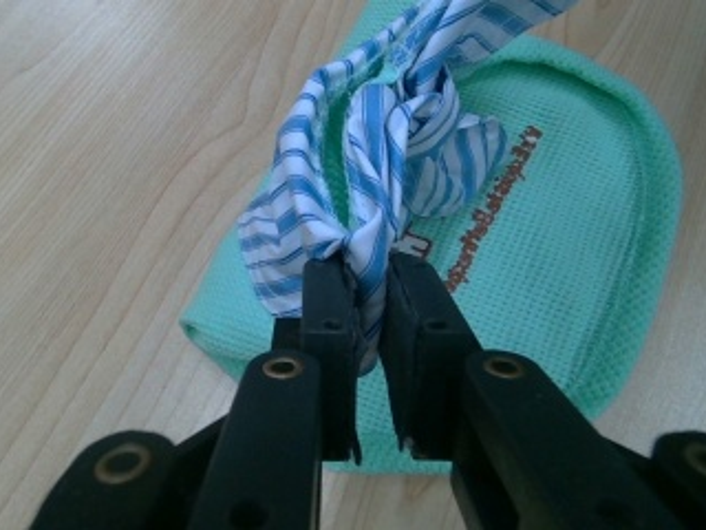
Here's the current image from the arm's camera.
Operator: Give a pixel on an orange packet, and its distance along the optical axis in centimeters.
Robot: Orange packet not visible
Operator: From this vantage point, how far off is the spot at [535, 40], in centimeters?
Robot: ~20.5 cm
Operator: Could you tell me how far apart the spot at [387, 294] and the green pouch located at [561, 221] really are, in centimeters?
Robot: ~12.0 cm
